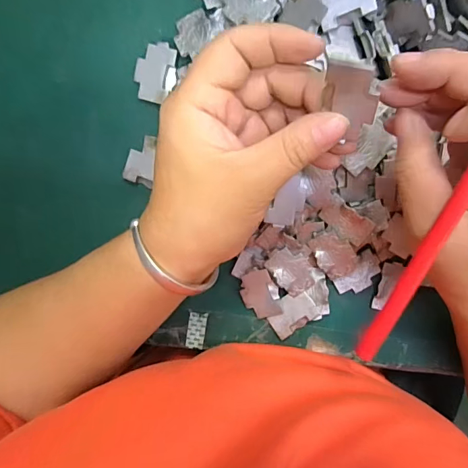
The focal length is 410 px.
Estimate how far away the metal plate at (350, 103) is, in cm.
18.4
